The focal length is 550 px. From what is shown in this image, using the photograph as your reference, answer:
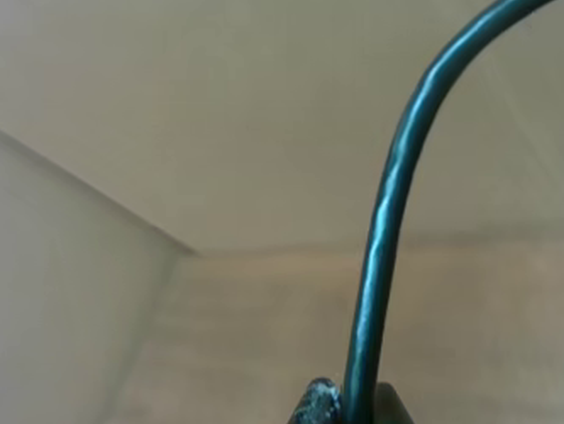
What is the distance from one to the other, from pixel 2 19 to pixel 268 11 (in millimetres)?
297

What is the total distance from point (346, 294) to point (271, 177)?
168 millimetres

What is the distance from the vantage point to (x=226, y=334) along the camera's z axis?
0.803 metres

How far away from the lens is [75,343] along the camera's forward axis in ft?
3.044

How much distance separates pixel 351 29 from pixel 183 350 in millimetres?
623

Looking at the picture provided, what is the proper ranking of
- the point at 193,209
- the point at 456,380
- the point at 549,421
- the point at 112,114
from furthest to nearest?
the point at 193,209, the point at 112,114, the point at 456,380, the point at 549,421

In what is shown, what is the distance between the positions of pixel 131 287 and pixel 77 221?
144mm

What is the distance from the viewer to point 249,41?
43.7cm

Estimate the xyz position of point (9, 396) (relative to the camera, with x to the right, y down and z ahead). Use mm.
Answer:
(-391, 268, 865)

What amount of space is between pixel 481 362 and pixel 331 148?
0.244 meters

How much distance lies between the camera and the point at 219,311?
849 mm

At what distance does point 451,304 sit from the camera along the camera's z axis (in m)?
0.536

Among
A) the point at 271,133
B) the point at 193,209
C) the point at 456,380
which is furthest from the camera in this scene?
the point at 193,209

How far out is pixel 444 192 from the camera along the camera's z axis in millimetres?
520

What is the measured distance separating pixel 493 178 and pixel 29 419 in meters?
0.769

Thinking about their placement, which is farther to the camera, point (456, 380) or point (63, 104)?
point (63, 104)

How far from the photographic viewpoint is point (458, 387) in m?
0.487

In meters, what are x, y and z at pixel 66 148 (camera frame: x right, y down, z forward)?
(-0.286, -0.086, 0.791)

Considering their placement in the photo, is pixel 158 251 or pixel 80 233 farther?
pixel 158 251

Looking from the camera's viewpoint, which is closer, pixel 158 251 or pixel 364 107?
pixel 364 107

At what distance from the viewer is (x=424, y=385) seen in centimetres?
51.5

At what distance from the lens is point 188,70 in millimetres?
507

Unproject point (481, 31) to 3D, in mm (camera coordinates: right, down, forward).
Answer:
(32, -29, 84)
